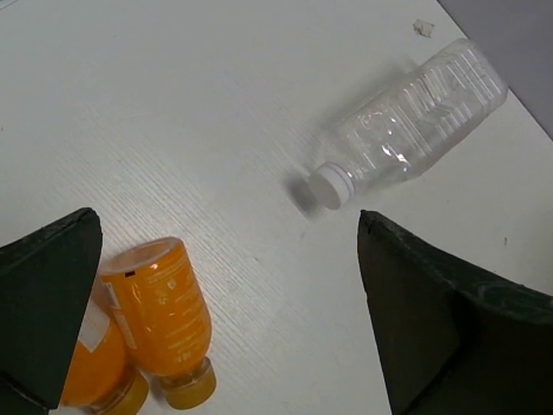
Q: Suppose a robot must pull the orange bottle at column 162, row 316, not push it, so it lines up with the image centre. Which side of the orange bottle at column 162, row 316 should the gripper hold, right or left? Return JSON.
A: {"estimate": "right"}
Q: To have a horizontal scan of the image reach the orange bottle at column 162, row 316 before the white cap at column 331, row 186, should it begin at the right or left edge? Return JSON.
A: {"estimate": "left"}
